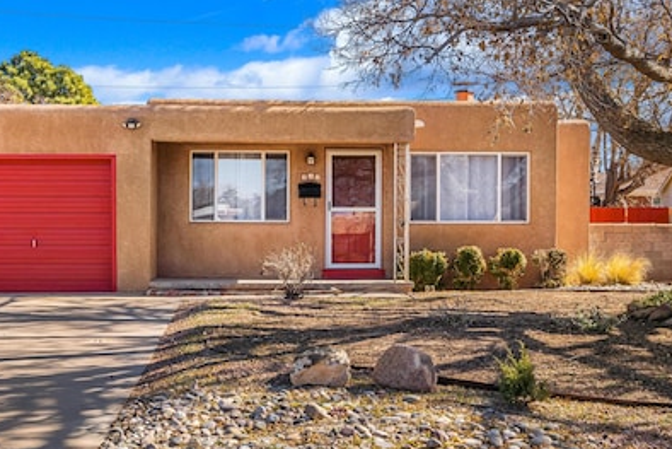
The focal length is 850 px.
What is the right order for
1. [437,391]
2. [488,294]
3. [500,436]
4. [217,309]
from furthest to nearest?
[488,294] > [217,309] > [437,391] > [500,436]

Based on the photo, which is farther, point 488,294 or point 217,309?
point 488,294

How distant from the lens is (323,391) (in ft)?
22.6

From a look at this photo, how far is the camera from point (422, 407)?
6.49m

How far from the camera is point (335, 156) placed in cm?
1776

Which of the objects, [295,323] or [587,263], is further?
[587,263]

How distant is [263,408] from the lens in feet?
21.0

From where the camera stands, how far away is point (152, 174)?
16.4 metres

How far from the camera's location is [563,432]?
5.95 m

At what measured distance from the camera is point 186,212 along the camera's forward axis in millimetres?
17395

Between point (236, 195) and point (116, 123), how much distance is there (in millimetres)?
2883

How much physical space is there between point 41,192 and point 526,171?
33.0 feet

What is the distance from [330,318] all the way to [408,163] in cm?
686

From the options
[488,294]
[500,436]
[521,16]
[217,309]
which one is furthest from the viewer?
[488,294]

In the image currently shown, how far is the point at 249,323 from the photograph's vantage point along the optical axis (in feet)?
34.3

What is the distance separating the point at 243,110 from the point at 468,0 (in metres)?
7.13

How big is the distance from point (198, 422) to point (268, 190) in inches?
461

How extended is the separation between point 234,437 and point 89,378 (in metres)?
2.60

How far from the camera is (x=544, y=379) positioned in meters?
7.26

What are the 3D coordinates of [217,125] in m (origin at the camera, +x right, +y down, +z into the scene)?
(-2.28, -1.90, 16.43)

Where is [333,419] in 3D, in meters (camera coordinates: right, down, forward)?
(-0.02, 1.42, 6.18)

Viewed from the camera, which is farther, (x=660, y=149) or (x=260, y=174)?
(x=260, y=174)

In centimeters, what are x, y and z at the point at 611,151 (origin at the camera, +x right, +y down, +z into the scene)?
(1199, -316, 3856)
